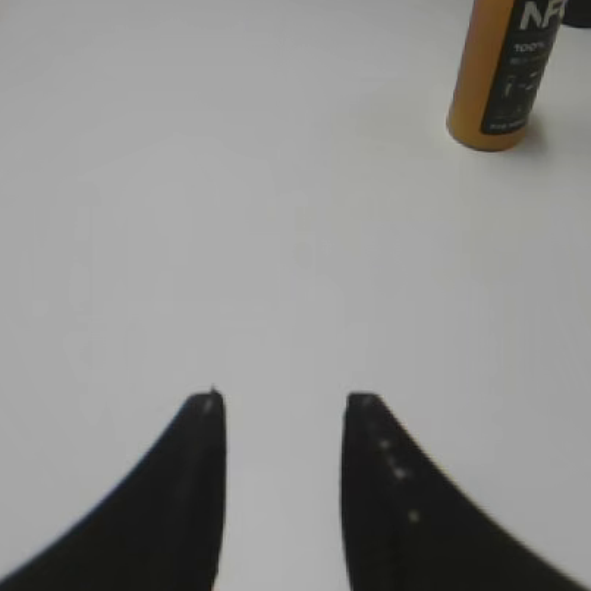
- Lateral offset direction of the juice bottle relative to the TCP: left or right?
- Should be right.
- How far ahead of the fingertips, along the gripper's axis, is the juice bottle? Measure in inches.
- Something like 14.1 inches.
